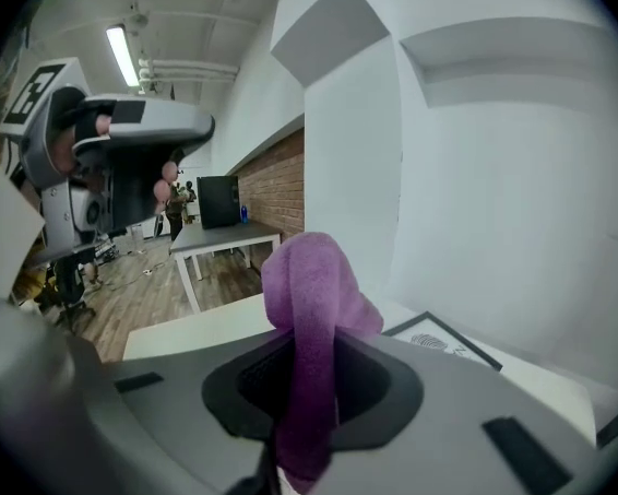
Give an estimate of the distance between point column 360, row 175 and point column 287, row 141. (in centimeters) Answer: 85.7 cm
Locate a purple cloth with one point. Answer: column 311, row 281
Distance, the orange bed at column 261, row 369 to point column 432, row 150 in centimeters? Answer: I don't see an orange bed.
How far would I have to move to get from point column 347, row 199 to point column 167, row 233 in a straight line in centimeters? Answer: 573.2 cm
